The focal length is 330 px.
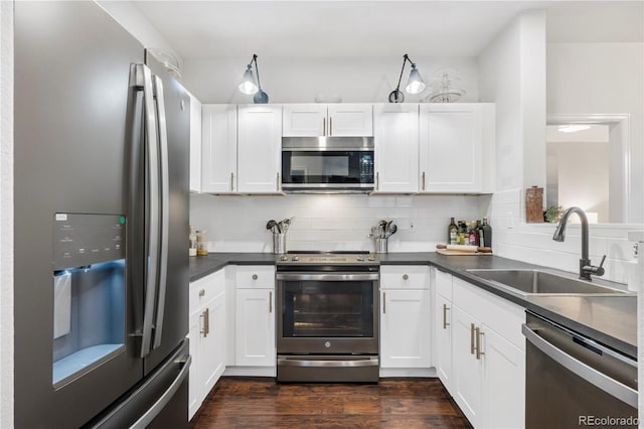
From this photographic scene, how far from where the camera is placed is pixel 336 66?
3.04 m

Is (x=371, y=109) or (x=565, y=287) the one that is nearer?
(x=565, y=287)

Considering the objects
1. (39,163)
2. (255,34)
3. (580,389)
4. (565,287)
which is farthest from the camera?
(255,34)

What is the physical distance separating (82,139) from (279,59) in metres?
2.60

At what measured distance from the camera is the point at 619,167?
2.77 m

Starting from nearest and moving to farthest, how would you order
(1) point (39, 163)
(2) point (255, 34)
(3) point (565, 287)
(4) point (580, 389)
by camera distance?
(1) point (39, 163), (4) point (580, 389), (3) point (565, 287), (2) point (255, 34)

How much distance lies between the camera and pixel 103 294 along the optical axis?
34.5 inches

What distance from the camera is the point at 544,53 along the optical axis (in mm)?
2346

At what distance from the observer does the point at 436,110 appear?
271cm

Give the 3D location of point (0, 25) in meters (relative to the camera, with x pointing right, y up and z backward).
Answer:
(-0.55, 0.33, -0.56)

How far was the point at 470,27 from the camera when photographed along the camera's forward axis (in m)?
2.56

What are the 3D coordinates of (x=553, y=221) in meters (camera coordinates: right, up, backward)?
(1.58, -0.04, -2.23)

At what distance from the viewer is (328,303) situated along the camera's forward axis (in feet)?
8.01

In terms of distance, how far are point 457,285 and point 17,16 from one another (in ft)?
7.05

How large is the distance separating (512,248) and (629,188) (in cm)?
125

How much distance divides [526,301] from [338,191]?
1.69 metres

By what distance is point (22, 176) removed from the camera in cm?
62

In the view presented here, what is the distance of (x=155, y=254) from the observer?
3.17 ft

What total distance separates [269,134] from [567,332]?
2314mm

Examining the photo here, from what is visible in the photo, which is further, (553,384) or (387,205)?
(387,205)

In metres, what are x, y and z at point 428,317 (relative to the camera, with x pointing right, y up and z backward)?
(0.79, -0.77, -2.44)

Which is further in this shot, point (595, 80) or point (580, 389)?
point (595, 80)

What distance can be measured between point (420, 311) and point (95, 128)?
2.28 meters
